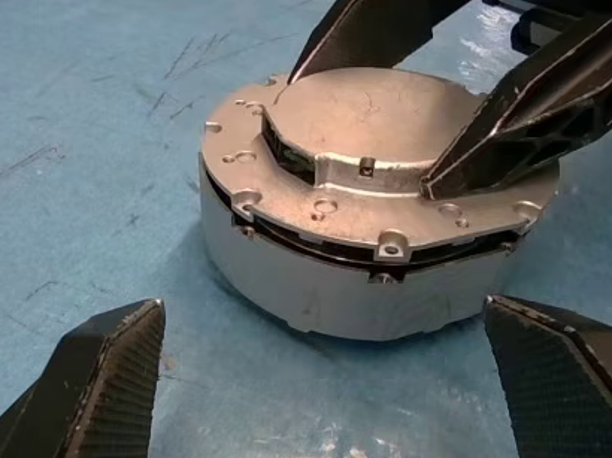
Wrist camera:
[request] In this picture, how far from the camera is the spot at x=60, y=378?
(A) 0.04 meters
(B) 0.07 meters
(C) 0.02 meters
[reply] B
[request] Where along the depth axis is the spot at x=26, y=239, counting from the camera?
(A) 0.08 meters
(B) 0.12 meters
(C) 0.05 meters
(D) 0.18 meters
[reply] D
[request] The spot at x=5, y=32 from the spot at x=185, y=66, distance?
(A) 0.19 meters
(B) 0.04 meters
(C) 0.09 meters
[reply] C
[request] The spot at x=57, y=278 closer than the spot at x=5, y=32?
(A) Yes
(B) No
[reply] A
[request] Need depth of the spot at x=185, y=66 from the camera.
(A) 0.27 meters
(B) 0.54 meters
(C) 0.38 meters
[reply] A
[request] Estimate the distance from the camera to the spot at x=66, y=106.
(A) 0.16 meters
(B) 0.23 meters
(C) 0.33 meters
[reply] B
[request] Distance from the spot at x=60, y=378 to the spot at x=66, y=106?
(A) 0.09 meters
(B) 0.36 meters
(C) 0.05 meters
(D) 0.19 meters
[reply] D
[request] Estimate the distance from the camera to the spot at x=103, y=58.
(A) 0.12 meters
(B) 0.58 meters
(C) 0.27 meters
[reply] C
